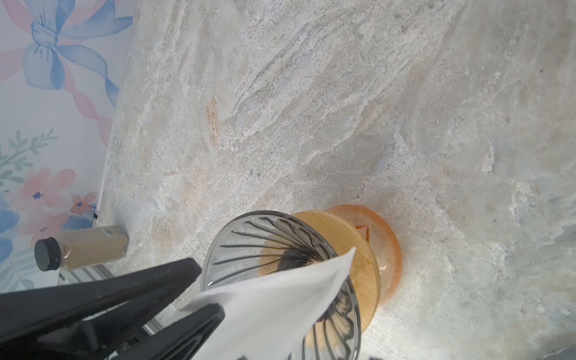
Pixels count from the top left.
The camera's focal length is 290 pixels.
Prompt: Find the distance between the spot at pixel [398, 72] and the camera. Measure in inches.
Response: About 11.0 in

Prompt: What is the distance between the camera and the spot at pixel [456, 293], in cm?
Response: About 24.8 cm

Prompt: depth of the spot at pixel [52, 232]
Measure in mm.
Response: About 568 mm

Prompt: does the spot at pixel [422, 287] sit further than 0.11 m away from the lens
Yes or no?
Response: Yes

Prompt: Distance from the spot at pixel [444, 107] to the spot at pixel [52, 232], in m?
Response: About 0.671 m

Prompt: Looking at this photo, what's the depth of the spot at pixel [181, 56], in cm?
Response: About 42.8 cm

